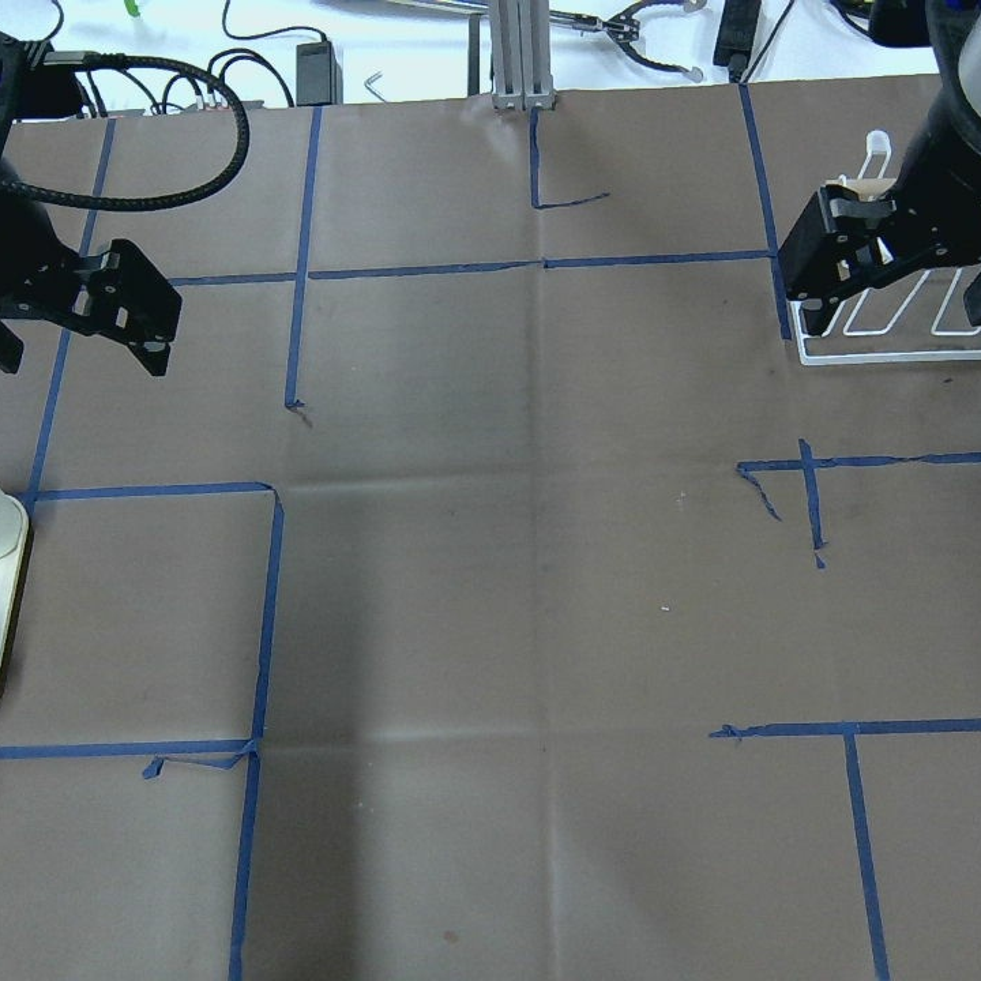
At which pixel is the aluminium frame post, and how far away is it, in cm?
(519, 30), 97.5 cm
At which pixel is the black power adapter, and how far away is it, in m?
(320, 78), 1.194 m
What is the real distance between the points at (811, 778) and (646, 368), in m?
0.400
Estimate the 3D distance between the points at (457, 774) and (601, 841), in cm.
12.7
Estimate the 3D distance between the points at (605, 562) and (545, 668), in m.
0.109
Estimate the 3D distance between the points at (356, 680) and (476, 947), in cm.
23.2
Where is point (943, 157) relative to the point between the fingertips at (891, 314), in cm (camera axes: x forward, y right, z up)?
-14.5, -3.5, 3.8
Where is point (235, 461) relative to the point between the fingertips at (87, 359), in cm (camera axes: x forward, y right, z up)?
33.4, -1.1, -5.2
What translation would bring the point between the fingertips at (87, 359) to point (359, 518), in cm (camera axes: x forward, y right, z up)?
30.1, 11.3, -10.5
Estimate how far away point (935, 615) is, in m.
0.808
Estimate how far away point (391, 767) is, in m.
0.779
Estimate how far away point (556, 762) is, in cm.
77.5
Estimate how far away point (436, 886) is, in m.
0.743
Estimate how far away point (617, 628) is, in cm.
82.3
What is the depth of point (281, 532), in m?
0.875
